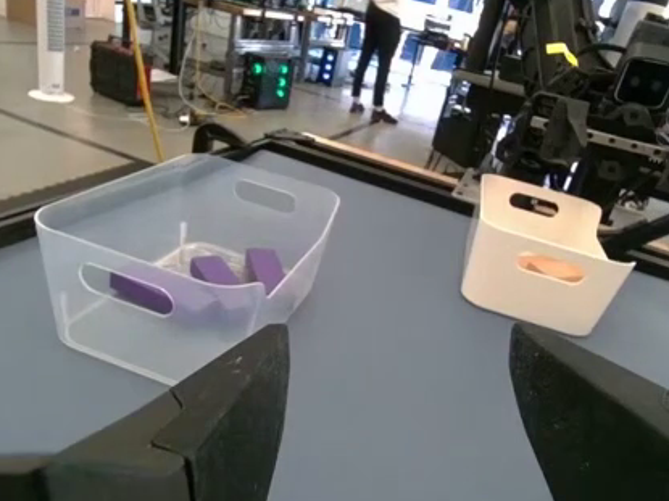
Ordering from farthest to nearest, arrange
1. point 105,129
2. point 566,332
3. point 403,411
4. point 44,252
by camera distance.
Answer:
point 105,129 > point 566,332 > point 403,411 > point 44,252

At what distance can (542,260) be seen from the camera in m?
0.455

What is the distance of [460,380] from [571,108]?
27.6 centimetres

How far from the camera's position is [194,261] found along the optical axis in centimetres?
41.9

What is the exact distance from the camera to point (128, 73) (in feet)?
13.600

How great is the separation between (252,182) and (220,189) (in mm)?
30

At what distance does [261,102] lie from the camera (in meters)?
4.933

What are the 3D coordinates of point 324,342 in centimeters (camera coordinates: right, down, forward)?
(-0.7, 6.8, 38.6)

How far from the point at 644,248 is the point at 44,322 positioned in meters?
0.703

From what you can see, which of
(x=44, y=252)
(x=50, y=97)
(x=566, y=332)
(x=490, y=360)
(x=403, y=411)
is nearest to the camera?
(x=44, y=252)

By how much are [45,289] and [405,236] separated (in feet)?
1.217

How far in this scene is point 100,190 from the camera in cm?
34.9

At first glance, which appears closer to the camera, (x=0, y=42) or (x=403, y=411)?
(x=403, y=411)

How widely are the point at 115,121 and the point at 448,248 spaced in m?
3.713

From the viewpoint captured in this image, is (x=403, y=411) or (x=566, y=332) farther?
(x=566, y=332)

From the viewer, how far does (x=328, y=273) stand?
1.589ft

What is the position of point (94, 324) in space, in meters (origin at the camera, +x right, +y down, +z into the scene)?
(-0.141, 0.044, 0.309)

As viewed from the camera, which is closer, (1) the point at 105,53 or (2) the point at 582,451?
(2) the point at 582,451

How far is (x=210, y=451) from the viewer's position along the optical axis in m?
0.064

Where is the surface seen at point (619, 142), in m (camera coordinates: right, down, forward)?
(0.270, -0.102, 0.483)

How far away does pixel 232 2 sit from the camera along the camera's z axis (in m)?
4.481

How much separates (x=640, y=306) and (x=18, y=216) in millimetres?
612

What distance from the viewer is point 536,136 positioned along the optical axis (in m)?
0.542
